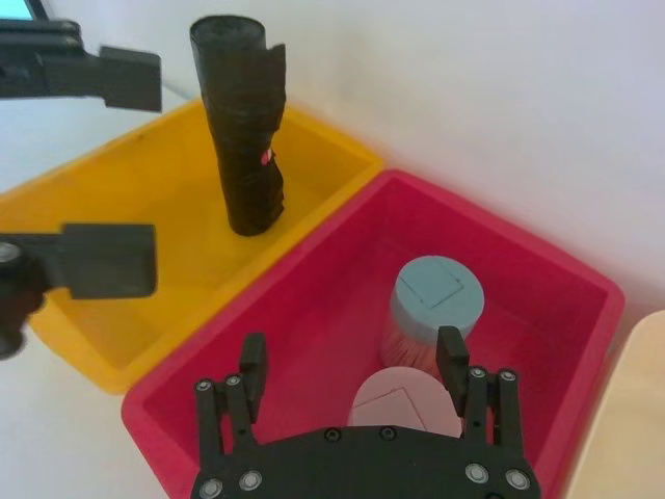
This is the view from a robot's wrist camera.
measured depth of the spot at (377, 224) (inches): 14.0
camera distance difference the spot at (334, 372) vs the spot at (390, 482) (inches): 8.1
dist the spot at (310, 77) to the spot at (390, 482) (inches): 13.8
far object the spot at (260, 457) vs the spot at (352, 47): spot at (352, 47)
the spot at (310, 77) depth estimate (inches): 14.6
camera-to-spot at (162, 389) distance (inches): 8.8
